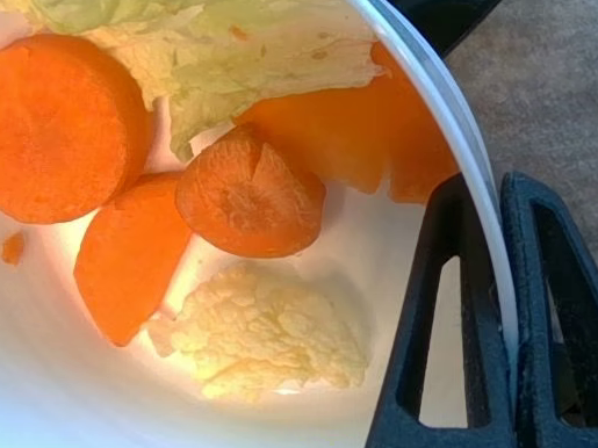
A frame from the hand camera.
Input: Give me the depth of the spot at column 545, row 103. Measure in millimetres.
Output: 717 millimetres
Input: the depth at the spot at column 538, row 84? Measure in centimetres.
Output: 71.3 centimetres
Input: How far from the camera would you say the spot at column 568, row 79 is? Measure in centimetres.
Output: 70.3 centimetres
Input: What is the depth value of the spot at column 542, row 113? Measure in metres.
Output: 0.720 metres
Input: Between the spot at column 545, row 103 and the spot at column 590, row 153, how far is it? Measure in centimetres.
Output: 6.9 centimetres
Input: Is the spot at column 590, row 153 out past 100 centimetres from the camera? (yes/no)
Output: No
